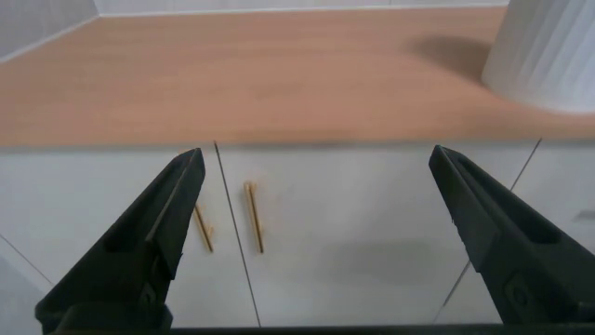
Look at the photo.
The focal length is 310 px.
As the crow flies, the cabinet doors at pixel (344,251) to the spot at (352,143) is 24.2 cm.
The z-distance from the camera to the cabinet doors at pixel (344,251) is 53.2 cm.
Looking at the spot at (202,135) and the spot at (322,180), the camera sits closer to the spot at (202,135).
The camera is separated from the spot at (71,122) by 36.7 cm.
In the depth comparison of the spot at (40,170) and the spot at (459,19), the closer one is the spot at (40,170).
